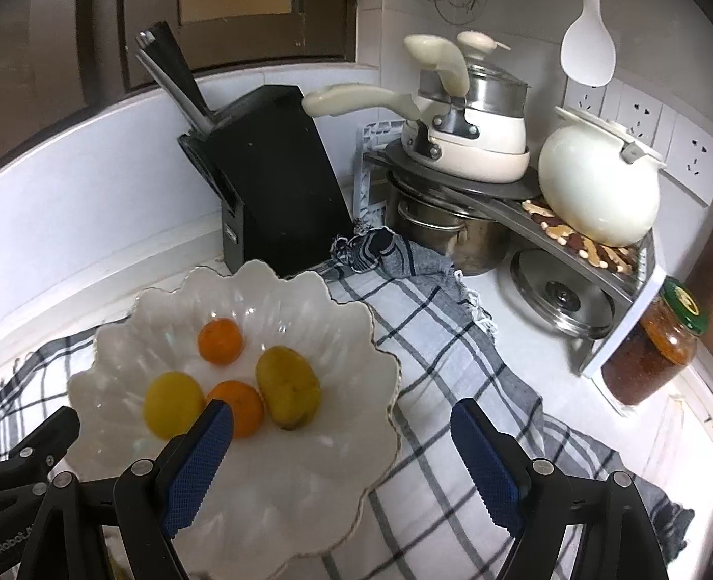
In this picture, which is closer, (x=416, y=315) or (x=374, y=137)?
(x=416, y=315)

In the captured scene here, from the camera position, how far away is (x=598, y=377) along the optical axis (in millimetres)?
295

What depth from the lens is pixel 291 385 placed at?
238mm

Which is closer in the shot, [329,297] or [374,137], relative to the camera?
[329,297]

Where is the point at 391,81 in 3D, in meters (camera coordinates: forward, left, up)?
(0.425, -0.060, 0.337)

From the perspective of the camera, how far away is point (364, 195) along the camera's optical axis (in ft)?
1.516

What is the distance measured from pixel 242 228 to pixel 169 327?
0.427ft

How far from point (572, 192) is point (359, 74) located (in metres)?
0.338

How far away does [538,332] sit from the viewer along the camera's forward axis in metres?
0.352

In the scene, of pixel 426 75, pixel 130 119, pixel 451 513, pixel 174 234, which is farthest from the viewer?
pixel 174 234

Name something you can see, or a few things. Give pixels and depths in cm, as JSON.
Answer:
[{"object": "white lidded pot", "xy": [597, 189], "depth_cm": 23.7}, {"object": "bunched dark blue rag", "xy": [388, 256], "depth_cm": 38.7}, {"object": "steel lid", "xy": [561, 296], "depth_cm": 35.4}, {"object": "metal rack", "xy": [590, 271], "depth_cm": 24.3}, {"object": "steel pot", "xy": [444, 235], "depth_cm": 37.2}]

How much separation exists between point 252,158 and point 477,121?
24.5 cm

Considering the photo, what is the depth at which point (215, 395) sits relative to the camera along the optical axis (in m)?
0.219

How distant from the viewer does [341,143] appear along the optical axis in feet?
1.303

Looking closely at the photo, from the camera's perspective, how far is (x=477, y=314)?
1.182 feet

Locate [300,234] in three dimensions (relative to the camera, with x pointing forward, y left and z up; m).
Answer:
(0.366, 0.065, 0.067)

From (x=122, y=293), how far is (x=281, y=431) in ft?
1.041

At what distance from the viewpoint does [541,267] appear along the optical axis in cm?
38.4
